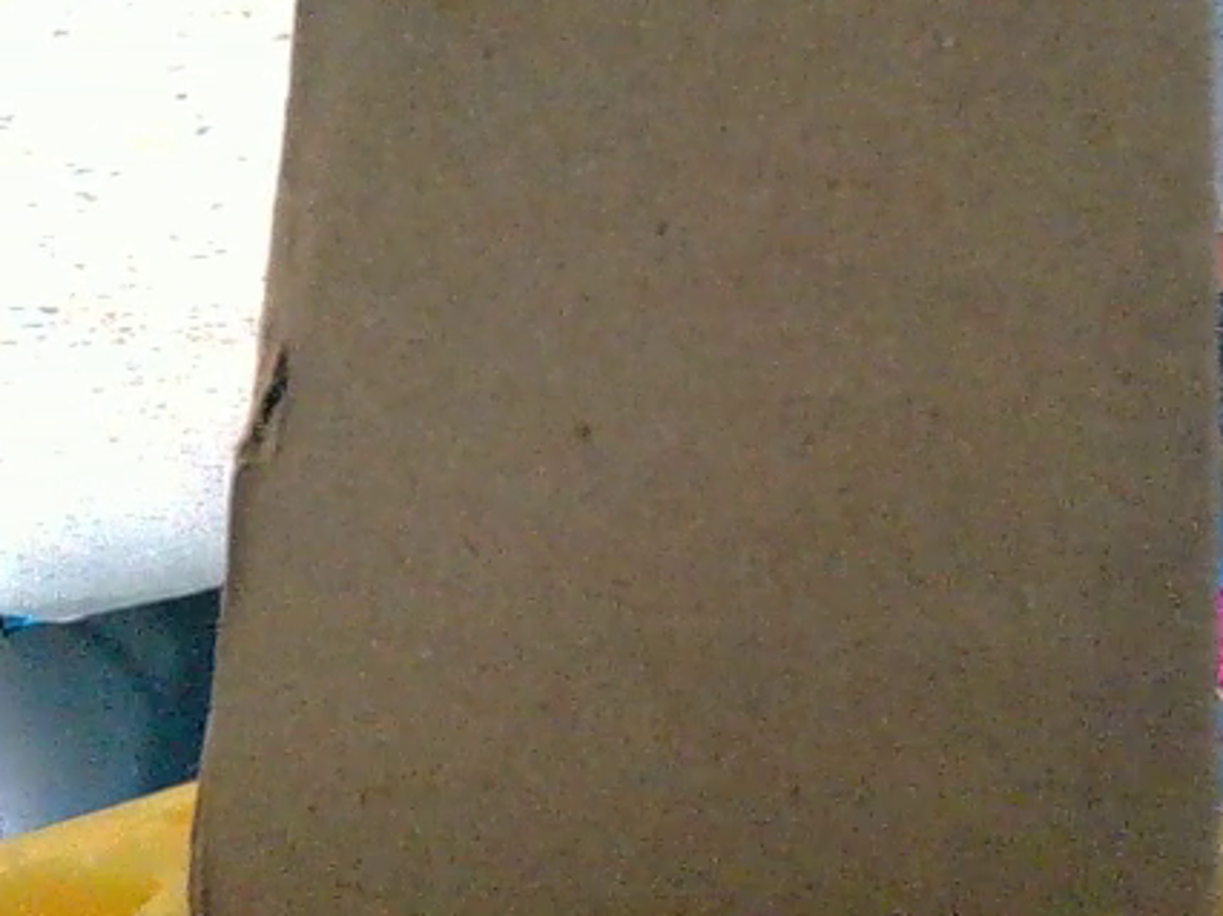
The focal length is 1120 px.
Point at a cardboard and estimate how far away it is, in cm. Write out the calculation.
Position in the image: (716, 681)
Edges: (262, 394), (1212, 394)
Size in pixels = 1212 - 262 = 950 px
True size ≈ 4.6 cm
Depth = focal length · true size / size in pixels = 1120 · 4.6 / 950 = 5.4 cm
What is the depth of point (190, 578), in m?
0.648
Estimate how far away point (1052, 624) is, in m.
0.053
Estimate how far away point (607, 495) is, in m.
0.054
